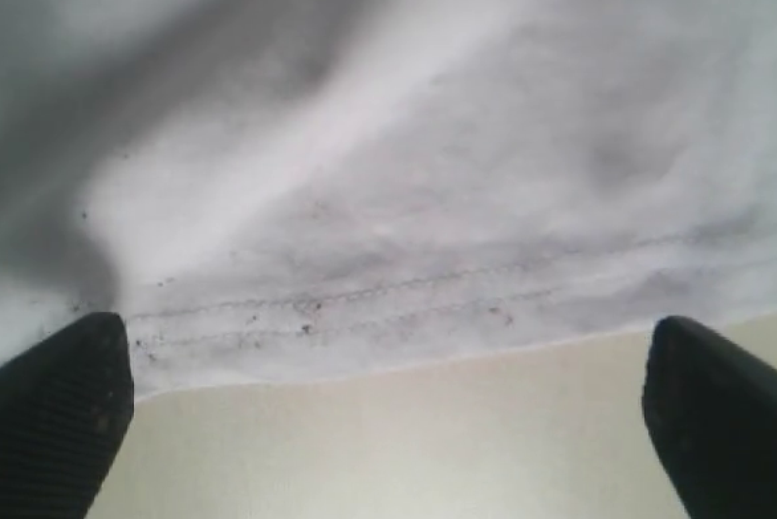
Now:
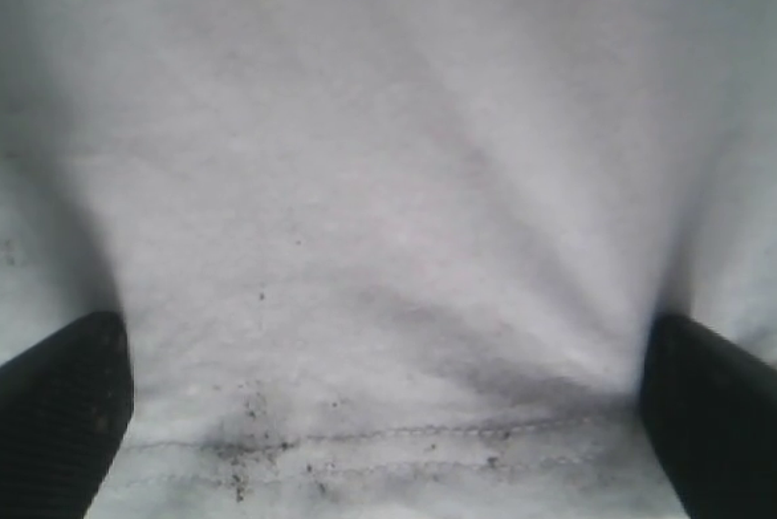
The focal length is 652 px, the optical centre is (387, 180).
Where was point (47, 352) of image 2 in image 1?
on the gripper
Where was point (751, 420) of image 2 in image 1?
on the gripper
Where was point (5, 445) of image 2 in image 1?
on the gripper
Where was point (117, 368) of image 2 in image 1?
on the gripper
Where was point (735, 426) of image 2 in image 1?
on the gripper
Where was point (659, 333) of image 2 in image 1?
on the gripper
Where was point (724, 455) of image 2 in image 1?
on the gripper
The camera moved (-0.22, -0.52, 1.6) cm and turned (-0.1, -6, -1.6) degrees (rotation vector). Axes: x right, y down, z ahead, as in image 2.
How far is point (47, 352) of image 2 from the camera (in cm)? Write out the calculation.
Match in image 1: it moves with the camera, so can't triangulate
Depth by eye ≈ 9.8 cm
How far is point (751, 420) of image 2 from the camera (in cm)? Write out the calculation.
Match in image 1: it moves with the camera, so can't triangulate
Depth by eye ≈ 9.0 cm
